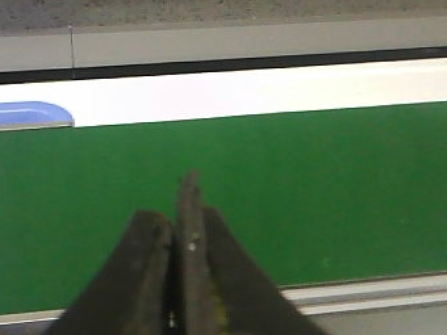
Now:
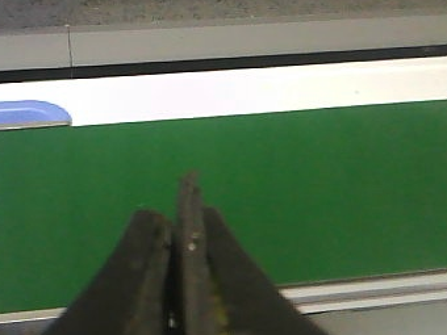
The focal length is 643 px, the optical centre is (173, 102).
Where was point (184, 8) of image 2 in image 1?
[186, 10]
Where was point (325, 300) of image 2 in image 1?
[324, 302]
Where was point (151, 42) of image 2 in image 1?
[153, 44]
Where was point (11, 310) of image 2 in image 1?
[13, 311]
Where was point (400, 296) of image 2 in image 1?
[402, 297]
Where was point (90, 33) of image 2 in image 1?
[92, 34]
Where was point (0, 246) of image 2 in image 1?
[3, 247]
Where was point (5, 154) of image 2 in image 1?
[8, 155]
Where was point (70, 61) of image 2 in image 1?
[72, 62]
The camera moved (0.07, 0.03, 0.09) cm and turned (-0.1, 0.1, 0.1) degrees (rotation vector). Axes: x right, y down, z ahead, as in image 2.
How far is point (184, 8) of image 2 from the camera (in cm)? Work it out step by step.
Match in image 1: (186, 10)
Lens distortion: small
Corrected for the turn = (186, 10) rotated by (0.1, -0.1, -0.1) degrees = (185, 9)
Disparity in x = 185 - 184 = 1 px, too small to triangulate
Estimated depth ≈ 58.4 cm
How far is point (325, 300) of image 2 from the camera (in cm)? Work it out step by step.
Match in image 1: (324, 302)
Lens distortion: small
Corrected for the turn = (324, 302) rotated by (0.1, -0.1, -0.1) degrees = (323, 300)
Disparity in x = 323 - 325 = -2 px, too small to triangulate
Estimated depth ≈ 33.2 cm
